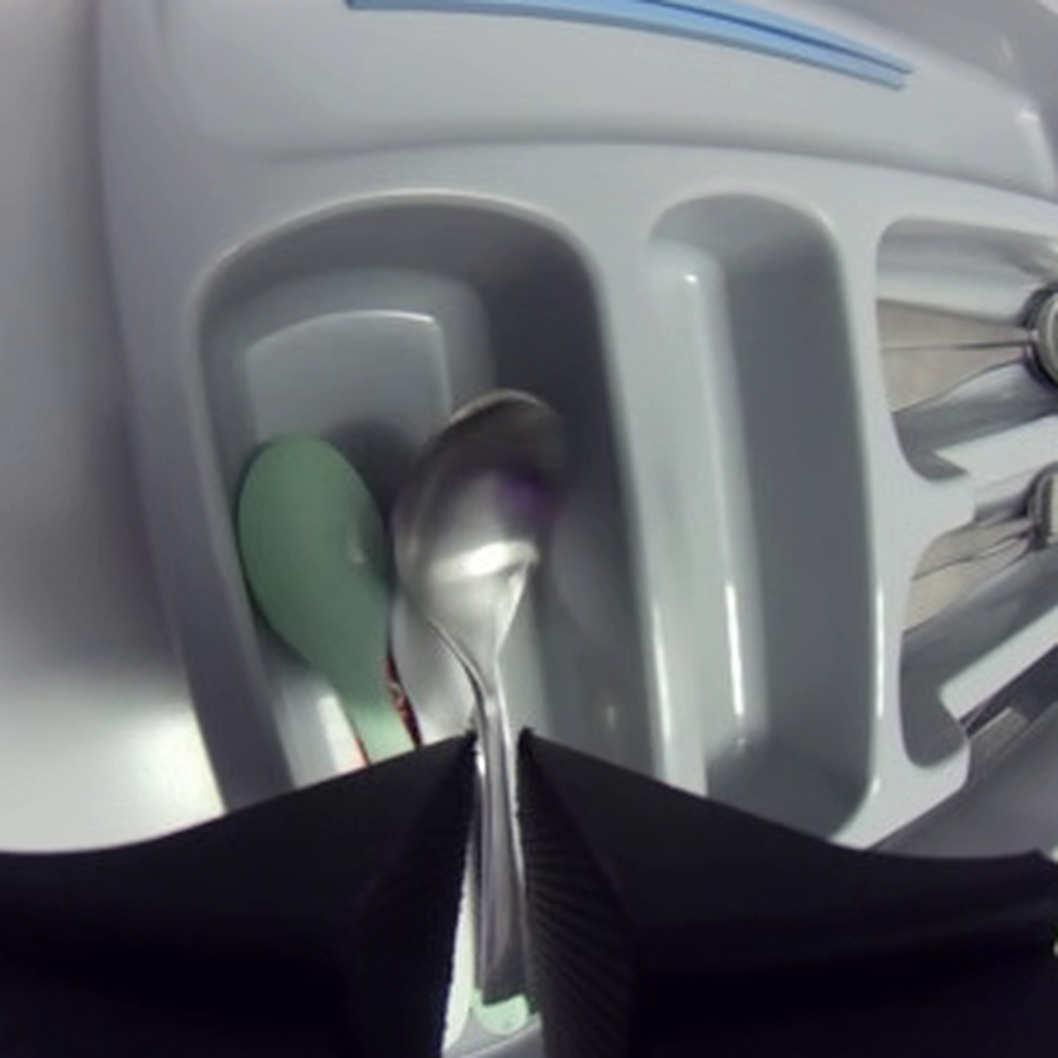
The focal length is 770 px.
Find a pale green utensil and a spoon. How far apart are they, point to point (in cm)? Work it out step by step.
Pale green utensil: pixel (308, 510), depth: about 11.5 cm
Spoon: pixel (480, 493), depth: about 11.4 cm
Offset in the image plane: about 2.7 cm
Depth offset = 11.5 - 11.4 = 0.1 cm
Total distance = sqrt(offset in the image plane^2 + depth offset^2) = sqrt(2.7^2 + 0.1^2) = 2.7 cm
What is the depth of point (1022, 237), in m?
0.149
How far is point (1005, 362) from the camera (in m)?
0.218
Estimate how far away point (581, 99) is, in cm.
14.3
